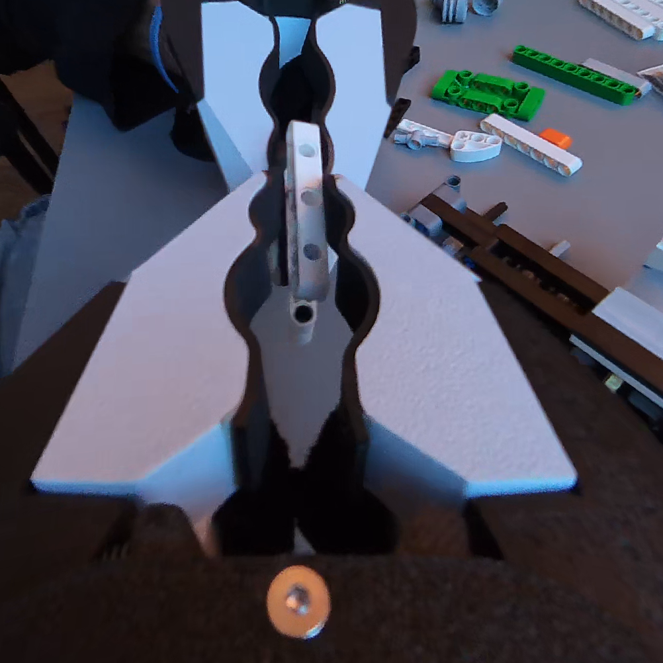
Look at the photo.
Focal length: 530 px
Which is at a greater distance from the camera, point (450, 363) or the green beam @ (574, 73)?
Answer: The green beam @ (574, 73)
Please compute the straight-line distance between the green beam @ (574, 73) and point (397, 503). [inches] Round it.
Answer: 11 inches
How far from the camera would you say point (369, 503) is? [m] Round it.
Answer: 0.20 meters
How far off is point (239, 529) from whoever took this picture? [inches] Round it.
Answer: 8 inches
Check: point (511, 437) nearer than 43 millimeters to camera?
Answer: No
